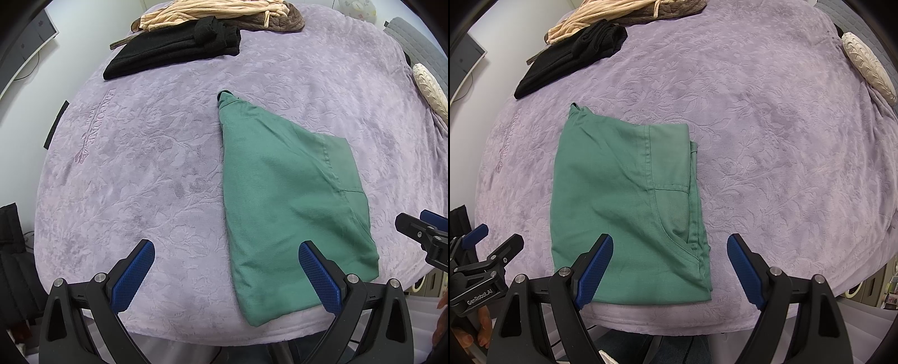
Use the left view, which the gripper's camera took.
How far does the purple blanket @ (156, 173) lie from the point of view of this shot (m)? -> 0.280 metres
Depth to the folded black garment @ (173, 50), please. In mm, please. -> 356 millimetres
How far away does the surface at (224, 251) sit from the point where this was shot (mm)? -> 234 millimetres
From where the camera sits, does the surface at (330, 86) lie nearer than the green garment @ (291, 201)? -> no
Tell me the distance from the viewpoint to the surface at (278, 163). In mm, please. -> 219 millimetres
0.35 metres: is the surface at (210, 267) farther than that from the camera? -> no
